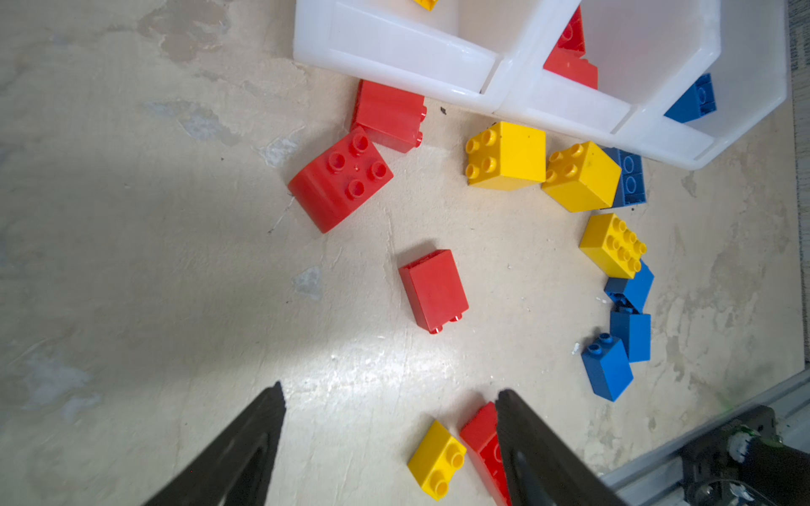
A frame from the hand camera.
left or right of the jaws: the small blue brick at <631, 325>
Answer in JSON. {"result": "right"}
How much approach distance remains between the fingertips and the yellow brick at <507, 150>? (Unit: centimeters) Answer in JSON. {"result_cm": 11.8}
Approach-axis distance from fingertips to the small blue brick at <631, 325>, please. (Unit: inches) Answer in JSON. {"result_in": 4.8}
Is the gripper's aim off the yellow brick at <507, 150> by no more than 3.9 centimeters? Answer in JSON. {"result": false}
